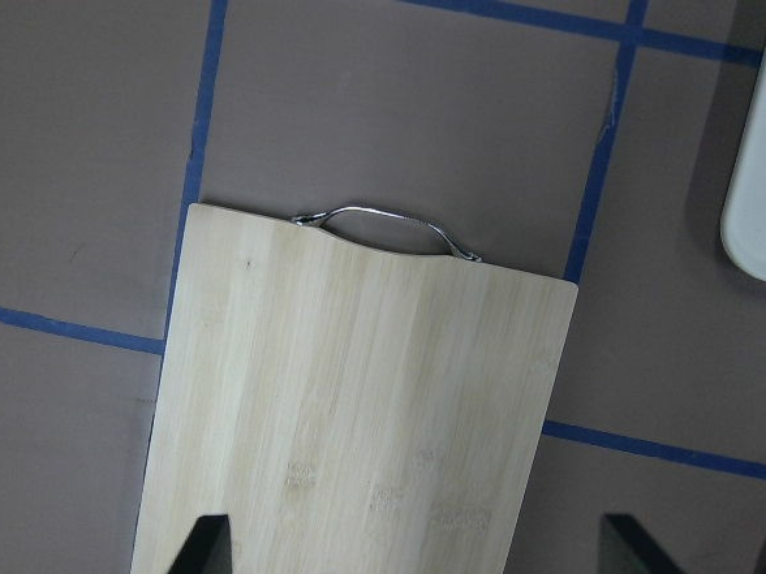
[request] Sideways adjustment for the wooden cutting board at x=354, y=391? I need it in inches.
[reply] Left by 0.8 inches
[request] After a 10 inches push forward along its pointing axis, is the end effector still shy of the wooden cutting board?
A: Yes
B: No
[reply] B
